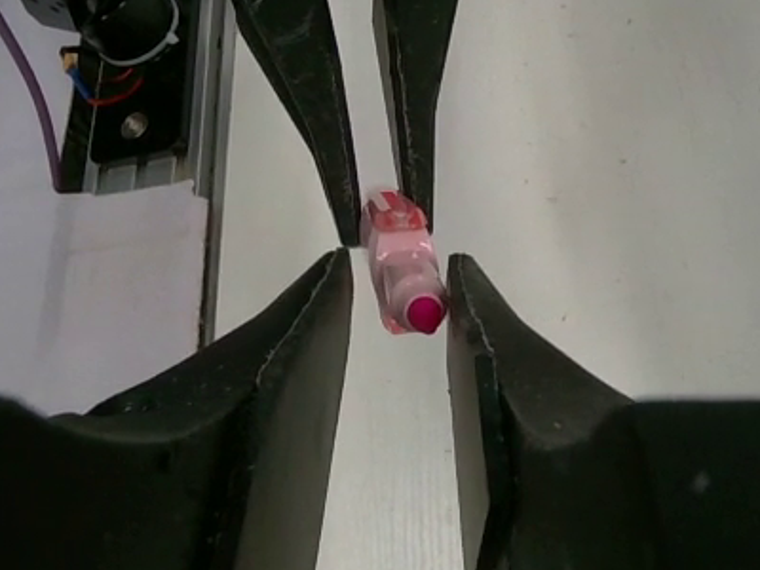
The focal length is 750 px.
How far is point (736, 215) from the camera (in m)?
0.390
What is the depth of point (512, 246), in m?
0.413
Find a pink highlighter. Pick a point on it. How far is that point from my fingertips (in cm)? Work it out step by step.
Where the fingertips would meet: at (398, 268), depth ≈ 14.9 cm
Pink highlighter: at (411, 289), depth ≈ 14.6 cm
Ahead = object depth - fingertip depth = 14.6 - 14.9 = -0.3 cm
Right of the fingertips ≈ 0.3 cm
Down from the fingertips ≈ 0.4 cm
Distance = √(ahead² + right² + down²) = √((-0.3)² + 0.3² + 0.4²) = 0.6 cm
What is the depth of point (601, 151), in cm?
42.4
